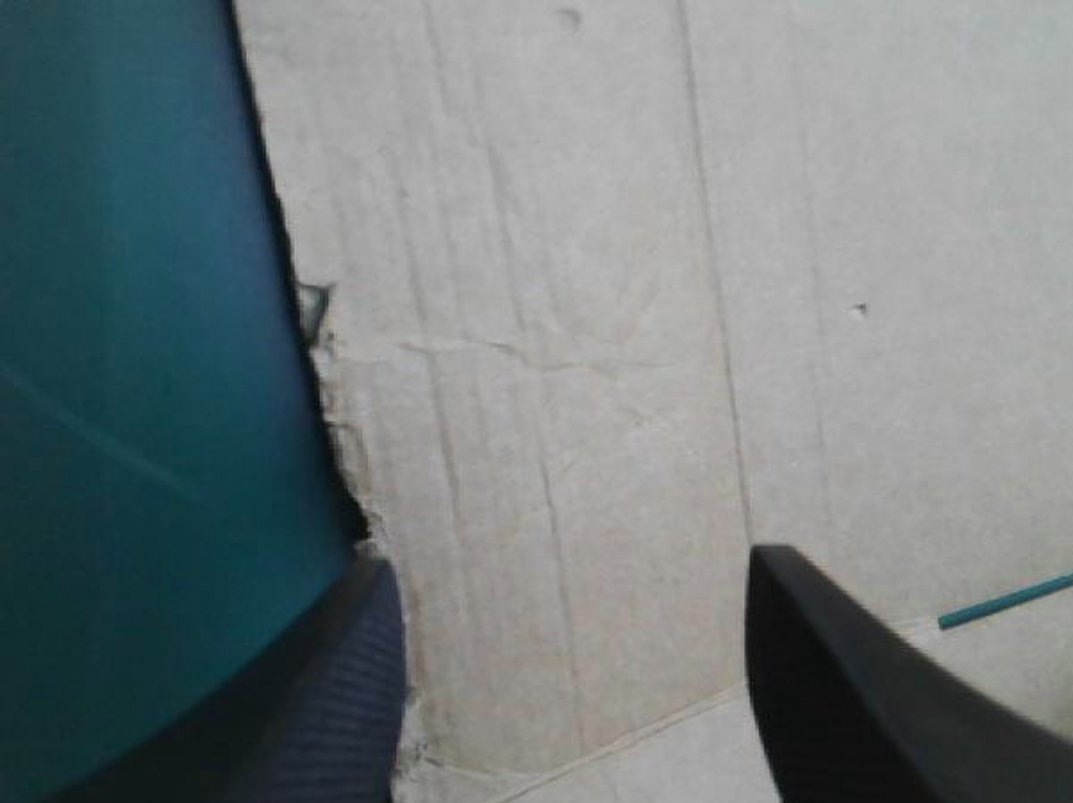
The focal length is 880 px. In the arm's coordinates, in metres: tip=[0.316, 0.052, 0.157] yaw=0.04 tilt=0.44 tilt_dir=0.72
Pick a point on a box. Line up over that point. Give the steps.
Box: pixel (715, 268)
Going straight down, the gripper lands at: (441, 496)
Offset right in the picture ≈ 0.071 m
Offset up in the picture ≈ 0.050 m
Picture right, in the arm's axes = (cos(yaw), sin(yaw)) = (cos(0.04), sin(0.04)) = (0.999, 0.040)
Picture up, in the arm's axes = (-sin(yaw), cos(yaw)) = (-0.040, 0.999)
Move = offset right × picture right + offset up × picture up = 0.071 × (0.999, 0.040) + 0.050 × (-0.040, 0.999) = (0.069, 0.053) m
New position = tip + move = (0.316, 0.052) + (0.069, 0.053) = (0.385, 0.105) m
Distance to move = √(0.069² + 0.053²) = 0.087 m
Already lined up (within 0.02 m)? 0.087 ≥ 0.02, so no
